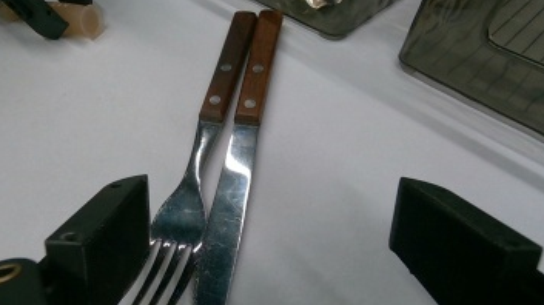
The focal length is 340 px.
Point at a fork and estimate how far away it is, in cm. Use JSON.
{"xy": [179, 219], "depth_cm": 14.0}
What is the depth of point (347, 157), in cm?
15.9
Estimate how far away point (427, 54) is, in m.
0.179
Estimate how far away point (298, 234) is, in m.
0.137
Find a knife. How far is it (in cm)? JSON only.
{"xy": [219, 244], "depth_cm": 13.4}
